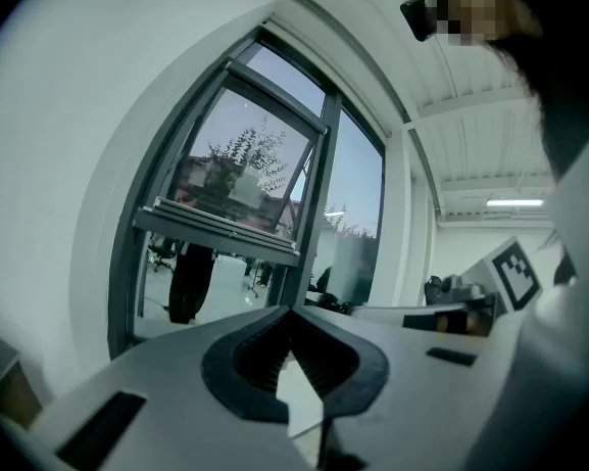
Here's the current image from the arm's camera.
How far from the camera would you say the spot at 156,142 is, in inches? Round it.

14 inches

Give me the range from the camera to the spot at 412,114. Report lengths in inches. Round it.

45 inches

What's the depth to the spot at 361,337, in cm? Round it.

6 centimetres

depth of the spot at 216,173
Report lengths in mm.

567 millimetres

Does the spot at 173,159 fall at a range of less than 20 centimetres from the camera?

No

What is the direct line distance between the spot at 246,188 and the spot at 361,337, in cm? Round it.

68 centimetres

